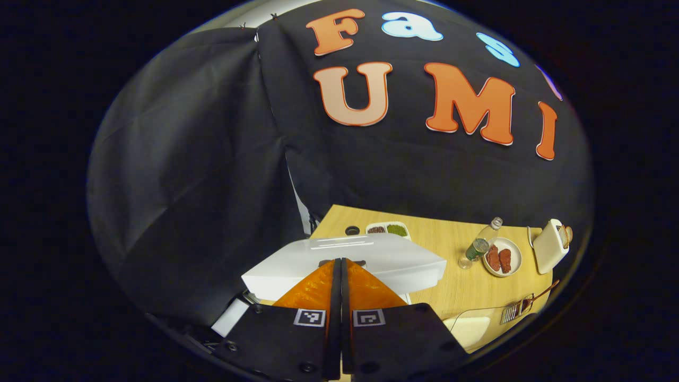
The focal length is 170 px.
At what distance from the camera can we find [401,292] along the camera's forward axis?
17.9 centimetres

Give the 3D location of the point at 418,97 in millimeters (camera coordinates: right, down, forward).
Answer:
(272, -374, 446)

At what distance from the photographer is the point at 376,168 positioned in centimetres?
70.3

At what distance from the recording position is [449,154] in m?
0.51

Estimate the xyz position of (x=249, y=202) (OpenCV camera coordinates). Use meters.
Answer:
(-0.443, 0.050, 0.754)

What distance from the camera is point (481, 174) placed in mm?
471

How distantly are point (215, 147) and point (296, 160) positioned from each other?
480 mm

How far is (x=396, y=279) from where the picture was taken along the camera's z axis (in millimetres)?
178

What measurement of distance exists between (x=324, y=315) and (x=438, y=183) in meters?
0.67

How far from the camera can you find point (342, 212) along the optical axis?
761 mm

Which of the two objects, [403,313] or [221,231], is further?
[221,231]

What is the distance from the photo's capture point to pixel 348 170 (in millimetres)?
785

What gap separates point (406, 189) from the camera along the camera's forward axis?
2.237ft

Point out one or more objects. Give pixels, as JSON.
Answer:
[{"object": "lifted lid", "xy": [392, 263]}]

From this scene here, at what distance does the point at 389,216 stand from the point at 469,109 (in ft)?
1.91

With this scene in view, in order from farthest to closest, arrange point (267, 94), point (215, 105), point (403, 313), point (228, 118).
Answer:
point (267, 94)
point (228, 118)
point (215, 105)
point (403, 313)

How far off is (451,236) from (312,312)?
67.0 centimetres

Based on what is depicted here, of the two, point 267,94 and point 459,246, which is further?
point 267,94
